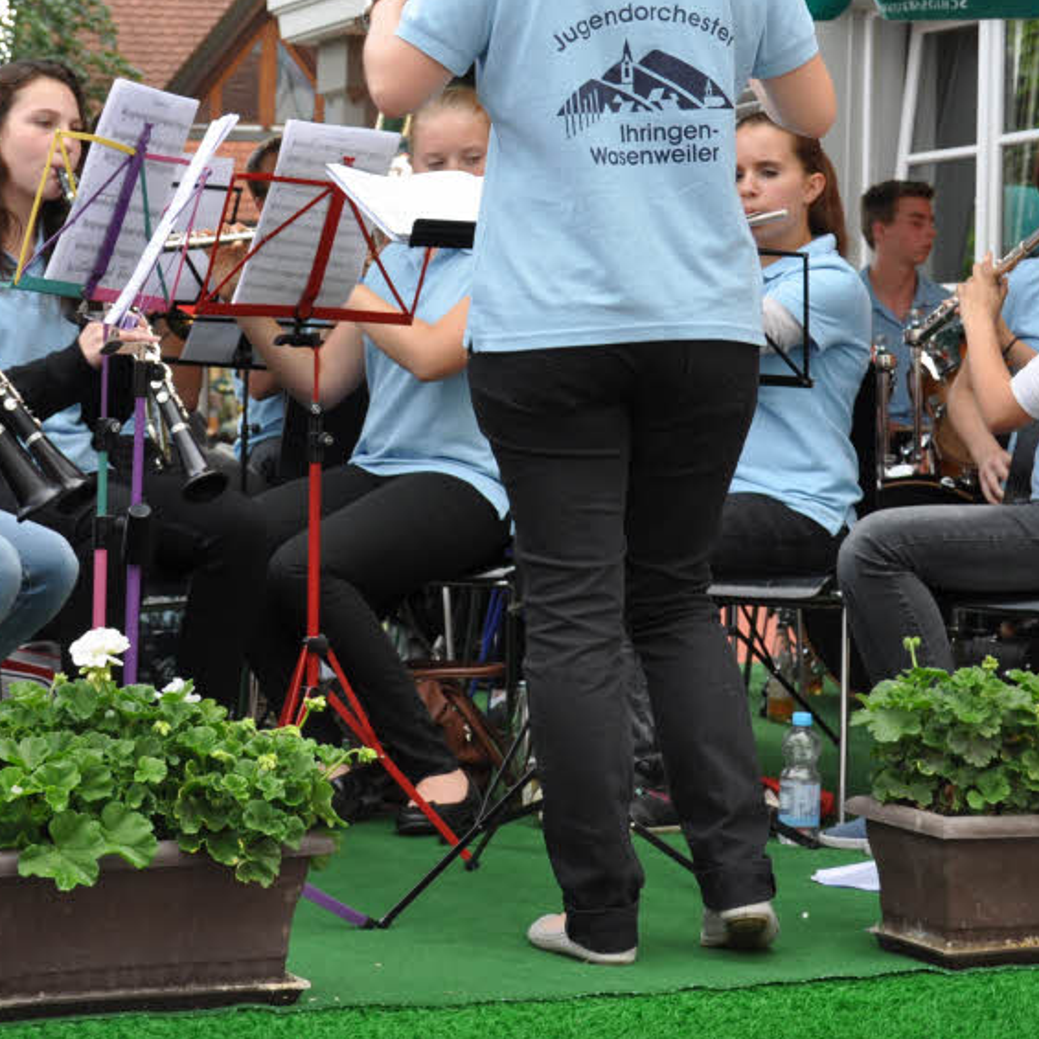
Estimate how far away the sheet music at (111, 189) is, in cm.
396.3
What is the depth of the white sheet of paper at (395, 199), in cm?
363.7
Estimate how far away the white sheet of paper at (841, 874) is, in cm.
413.3
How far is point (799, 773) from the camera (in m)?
4.79
